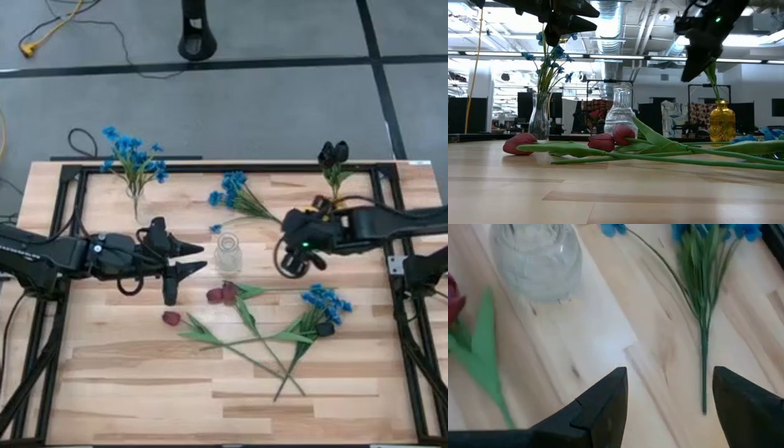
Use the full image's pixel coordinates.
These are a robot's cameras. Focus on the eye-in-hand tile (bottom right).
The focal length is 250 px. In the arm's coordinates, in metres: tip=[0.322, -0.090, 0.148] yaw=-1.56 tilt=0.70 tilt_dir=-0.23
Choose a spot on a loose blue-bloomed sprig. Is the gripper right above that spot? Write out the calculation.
Loose blue-bloomed sprig: at (707, 241)
Where the gripper would land: (627, 401)
Offset right in the image ≈ 0.081 m
Offset up in the image ≈ 0.175 m
Image right, in the arm's axes = (cos(yaw), sin(yaw)) = (cos(-1.56), sin(-1.56)) = (0.011, -1.000)
Image up, in the arm's axes = (-sin(yaw), cos(yaw)) = (1.000, 0.011)
Move = offset right × image right + offset up × image up = 0.081 × (0.011, -1.000) + 0.175 × (1.000, 0.011) = (0.176, -0.079) m
Target = tip + move = (0.322, -0.090) + (0.176, -0.079) = (0.498, -0.169) m
Length of the move = √(0.176² + (-0.079)²) = 0.193 m
Lined up (within 0.02 m)? 0.193 ≥ 0.02, so no
